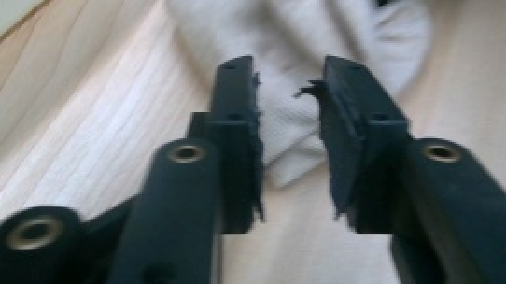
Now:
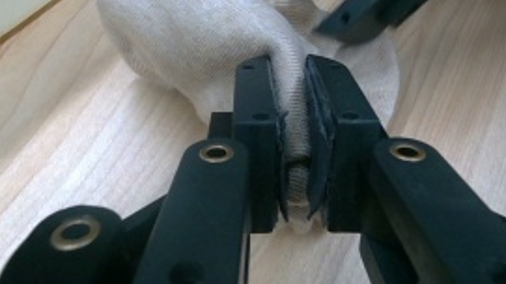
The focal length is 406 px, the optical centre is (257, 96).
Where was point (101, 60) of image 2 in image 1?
[124, 27]
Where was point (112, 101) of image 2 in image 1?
[140, 60]
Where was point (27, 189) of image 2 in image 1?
[77, 133]
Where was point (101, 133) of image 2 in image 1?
[133, 86]
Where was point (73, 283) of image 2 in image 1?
on the gripper
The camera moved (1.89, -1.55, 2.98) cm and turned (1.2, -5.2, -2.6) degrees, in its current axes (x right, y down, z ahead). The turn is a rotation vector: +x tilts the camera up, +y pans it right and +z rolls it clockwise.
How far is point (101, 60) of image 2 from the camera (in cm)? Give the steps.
Same point in image 1: (124, 27)
Lens distortion: small
Corrected for the turn = (124, 27) rotated by (-1.2, 5.2, 2.6) degrees = (167, 32)
Shift in x = 167 - 101 = 66 px
Pixels from centre = 167 - 257 = -90 px
Depth = (focal length * move right - pixels from centre * move ahead) / shift = (406 * 1.89 - (-90) * 2.98) / 66 = (767.34 - (-268.2)) / 66 = 1035.54 / 66 = 15.7 cm
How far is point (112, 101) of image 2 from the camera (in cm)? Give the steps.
Same point in image 1: (140, 60)
Lens distortion: small
Corrected for the turn = (140, 60) rotated by (-1.2, 5.2, 2.6) degrees = (181, 65)
Shift in x = 181 - 112 = 69 px
Pixels from centre = 181 - 257 = -76 px
Depth = (focal length * move right - pixels from centre * move ahead) / shift = (406 * 1.89 - (-76) * 2.98) / 69 = (767.34 - (-226.48)) / 69 = 993.82 / 69 = 14.4 cm
